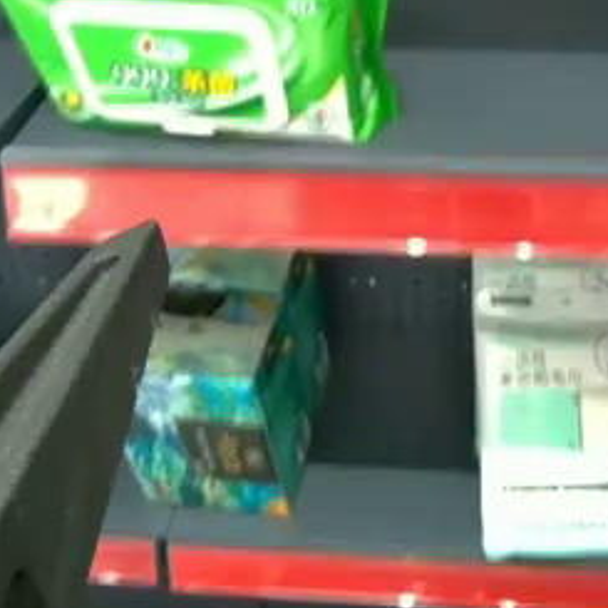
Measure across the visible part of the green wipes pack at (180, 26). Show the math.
True span ≈ 20.1 cm
Edges: (13, 25), (382, 28)
Span in pixels = √((382 − 13)² + (28 − 25)²) = 369 px
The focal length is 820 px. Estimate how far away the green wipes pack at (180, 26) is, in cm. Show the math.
Distance = focal length × true span / span in pixels = 820 × 20.1 / 369 = 44.7 cm
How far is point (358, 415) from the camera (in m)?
0.879
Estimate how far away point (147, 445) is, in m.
0.760
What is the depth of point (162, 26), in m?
0.425
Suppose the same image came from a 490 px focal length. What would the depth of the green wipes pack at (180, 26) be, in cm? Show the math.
Distance = focal length × true span / span in pixels = 490 × 20.1 / 369 = 26.7 cm
